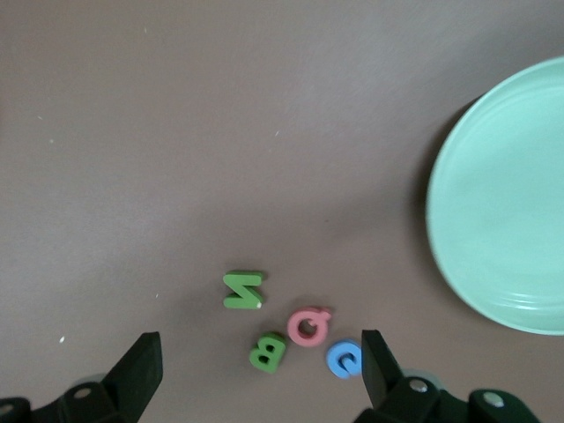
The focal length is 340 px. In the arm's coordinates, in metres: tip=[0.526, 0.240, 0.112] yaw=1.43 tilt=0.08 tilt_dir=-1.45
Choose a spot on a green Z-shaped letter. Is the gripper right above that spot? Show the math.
Green Z-shaped letter: pixel (245, 297)
Where the gripper would land: (281, 264)
Offset right in the image ≈ -0.030 m
Offset up in the image ≈ -0.028 m
Image right, in the arm's axes = (cos(yaw), sin(yaw)) = (cos(1.43), sin(1.43)) = (0.140, 0.990)
Image up, in the arm's axes = (-sin(yaw), cos(yaw)) = (-0.990, 0.140)
Move = offset right · image right + offset up · image up = -0.030 · (0.140, 0.990) + (-0.028) · (-0.990, 0.140) = (0.024, -0.034) m
New position = tip + move = (0.526, 0.240) + (0.024, -0.034) = (0.550, 0.206) m
Length of the move = √(0.024² + (-0.034)²) = 0.042 m
Lined up (within 0.02 m)? 0.042 ≥ 0.02, so no
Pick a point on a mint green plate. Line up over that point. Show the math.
Mint green plate: pixel (496, 194)
Where the gripper would land: (281, 264)
Offset right in the image ≈ 0.168 m
Offset up in the image ≈ 0.057 m
Image right, in the arm's axes = (cos(yaw), sin(yaw)) = (cos(1.43), sin(1.43)) = (0.140, 0.990)
Image up, in the arm's axes = (-sin(yaw), cos(yaw)) = (-0.990, 0.140)
Move = offset right · image right + offset up · image up = 0.168 · (0.140, 0.990) + 0.057 · (-0.990, 0.140) = (-0.033, 0.174) m
New position = tip + move = (0.526, 0.240) + (-0.033, 0.174) = (0.493, 0.414) m
Length of the move = √((-0.033)² + 0.174²) = 0.177 m
Lined up already (within 0.02 m)? 0.177 ≥ 0.02, so no
